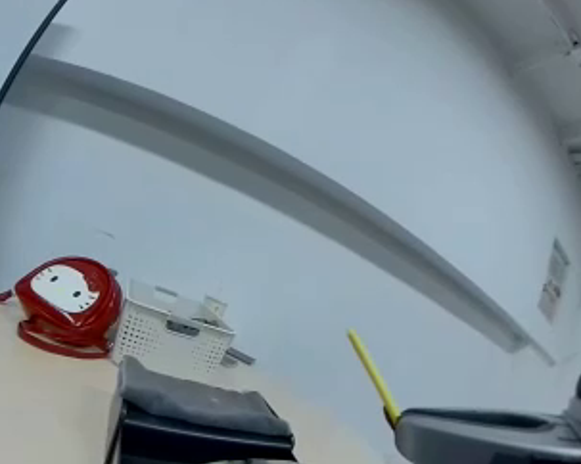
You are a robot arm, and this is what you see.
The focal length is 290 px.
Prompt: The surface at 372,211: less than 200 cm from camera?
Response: yes

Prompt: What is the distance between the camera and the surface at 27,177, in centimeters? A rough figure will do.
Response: about 82 cm

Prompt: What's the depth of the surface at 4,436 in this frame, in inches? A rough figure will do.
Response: about 6 in

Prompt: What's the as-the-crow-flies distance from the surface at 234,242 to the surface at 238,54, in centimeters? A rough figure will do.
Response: about 69 cm

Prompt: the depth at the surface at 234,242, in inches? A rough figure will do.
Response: about 43 in

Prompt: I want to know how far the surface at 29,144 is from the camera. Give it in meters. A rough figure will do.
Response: about 0.83 m

